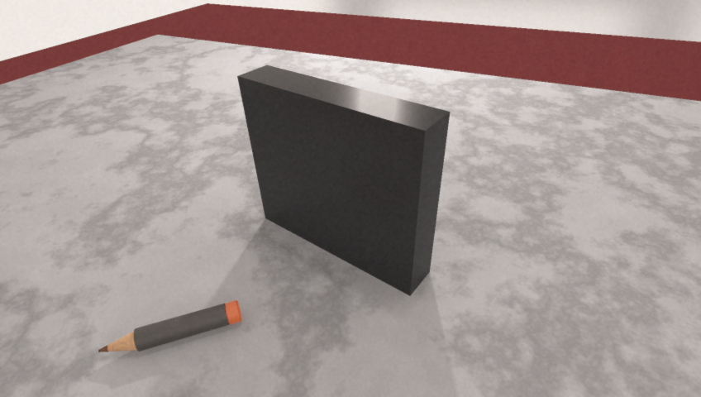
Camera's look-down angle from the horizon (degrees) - 36°
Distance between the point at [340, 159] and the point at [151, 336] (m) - 0.199 m
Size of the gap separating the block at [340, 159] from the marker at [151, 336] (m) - 0.098 m
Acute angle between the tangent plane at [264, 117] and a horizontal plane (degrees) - 90°
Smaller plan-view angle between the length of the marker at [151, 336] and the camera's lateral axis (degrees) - 20°
